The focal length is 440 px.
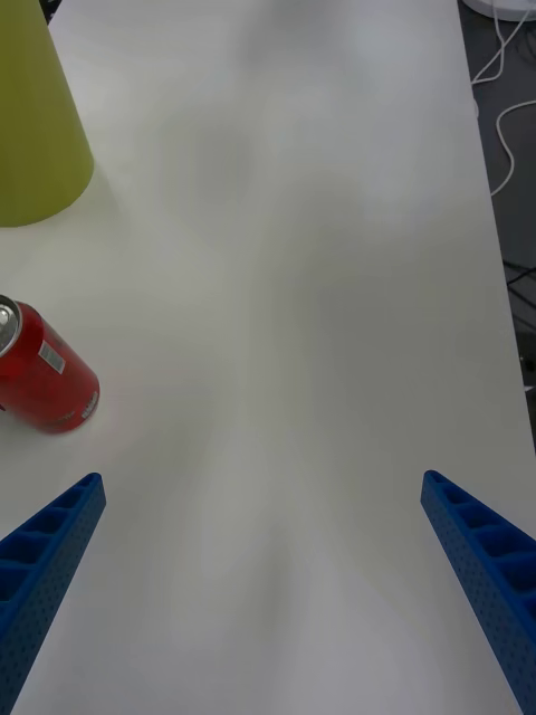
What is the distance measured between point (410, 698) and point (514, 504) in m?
0.152

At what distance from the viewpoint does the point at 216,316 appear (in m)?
0.409

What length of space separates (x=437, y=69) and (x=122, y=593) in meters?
0.685

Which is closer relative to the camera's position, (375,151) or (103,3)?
(375,151)

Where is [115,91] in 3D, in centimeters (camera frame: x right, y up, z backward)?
(-19.9, 35.5, -57.3)

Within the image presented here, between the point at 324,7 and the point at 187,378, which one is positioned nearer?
the point at 187,378

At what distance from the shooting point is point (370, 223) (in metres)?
0.454

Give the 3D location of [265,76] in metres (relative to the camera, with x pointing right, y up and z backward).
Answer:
(-0.001, 0.374, -0.574)

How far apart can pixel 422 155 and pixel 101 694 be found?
57.5 centimetres

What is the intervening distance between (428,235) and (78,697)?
0.478 meters

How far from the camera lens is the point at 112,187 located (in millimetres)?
493

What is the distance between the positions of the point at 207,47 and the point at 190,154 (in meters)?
0.221

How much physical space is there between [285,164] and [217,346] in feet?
0.800

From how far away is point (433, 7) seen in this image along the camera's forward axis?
0.631m

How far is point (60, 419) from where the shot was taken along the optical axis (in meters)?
0.336

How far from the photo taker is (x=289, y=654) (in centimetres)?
28.9

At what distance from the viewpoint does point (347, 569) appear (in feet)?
1.019

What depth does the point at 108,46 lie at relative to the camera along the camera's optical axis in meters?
0.621

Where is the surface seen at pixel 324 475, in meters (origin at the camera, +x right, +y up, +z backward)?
(0.045, -0.090, -0.340)

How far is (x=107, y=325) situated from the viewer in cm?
40.9

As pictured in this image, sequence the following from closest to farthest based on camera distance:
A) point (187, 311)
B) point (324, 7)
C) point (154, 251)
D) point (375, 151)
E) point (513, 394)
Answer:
point (513, 394), point (187, 311), point (154, 251), point (375, 151), point (324, 7)

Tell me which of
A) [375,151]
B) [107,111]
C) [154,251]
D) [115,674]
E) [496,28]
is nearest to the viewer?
[115,674]
